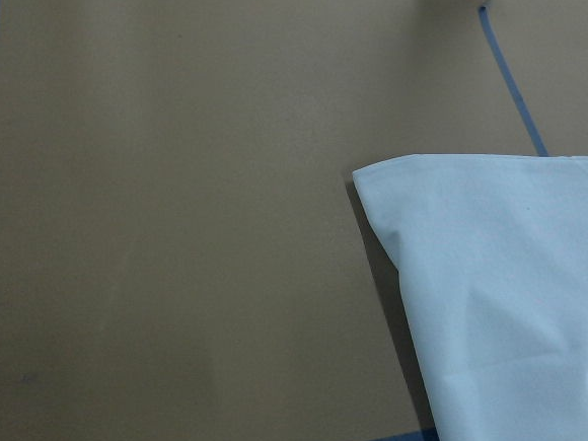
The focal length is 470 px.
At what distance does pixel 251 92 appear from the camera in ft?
1.09

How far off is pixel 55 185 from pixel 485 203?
282 mm

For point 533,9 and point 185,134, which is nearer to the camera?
point 185,134

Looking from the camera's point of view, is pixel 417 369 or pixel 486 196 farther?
pixel 486 196

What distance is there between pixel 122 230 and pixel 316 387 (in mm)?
138

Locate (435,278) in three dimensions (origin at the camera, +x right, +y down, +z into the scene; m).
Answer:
(0.090, 0.037, 0.299)

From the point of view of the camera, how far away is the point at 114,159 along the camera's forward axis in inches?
11.08

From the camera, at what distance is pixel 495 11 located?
0.45m

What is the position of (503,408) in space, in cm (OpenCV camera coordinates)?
(12.1, 10.8, 27.1)

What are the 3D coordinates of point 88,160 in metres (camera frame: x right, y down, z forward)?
(-0.121, -0.035, 0.277)

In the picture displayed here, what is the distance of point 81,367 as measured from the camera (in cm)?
22.7

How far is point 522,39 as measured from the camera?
44.3cm

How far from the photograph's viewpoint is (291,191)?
0.995ft

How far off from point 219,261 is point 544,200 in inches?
9.87

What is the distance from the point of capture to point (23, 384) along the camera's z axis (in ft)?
0.71

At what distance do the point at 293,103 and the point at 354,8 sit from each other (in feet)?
0.41

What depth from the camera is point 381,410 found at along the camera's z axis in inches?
10.06

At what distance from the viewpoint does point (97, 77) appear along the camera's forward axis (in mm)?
304

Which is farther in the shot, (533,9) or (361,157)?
(533,9)

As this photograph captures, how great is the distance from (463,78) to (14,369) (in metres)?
0.38

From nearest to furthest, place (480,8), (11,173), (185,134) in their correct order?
(11,173), (185,134), (480,8)

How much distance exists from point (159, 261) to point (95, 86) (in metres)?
0.13

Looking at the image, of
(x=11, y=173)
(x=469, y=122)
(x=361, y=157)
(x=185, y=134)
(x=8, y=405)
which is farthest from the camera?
(x=469, y=122)
